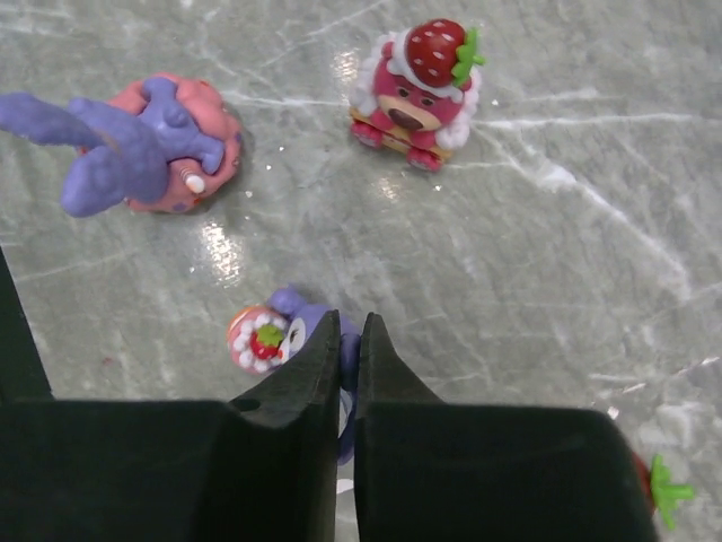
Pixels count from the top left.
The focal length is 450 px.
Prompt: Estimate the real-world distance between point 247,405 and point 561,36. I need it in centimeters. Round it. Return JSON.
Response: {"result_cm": 23}

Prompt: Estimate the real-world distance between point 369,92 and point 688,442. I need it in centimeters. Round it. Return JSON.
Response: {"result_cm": 23}

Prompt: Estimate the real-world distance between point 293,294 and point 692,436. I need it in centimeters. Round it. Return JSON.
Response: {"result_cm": 21}

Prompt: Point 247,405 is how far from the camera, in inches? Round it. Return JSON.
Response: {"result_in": 3}

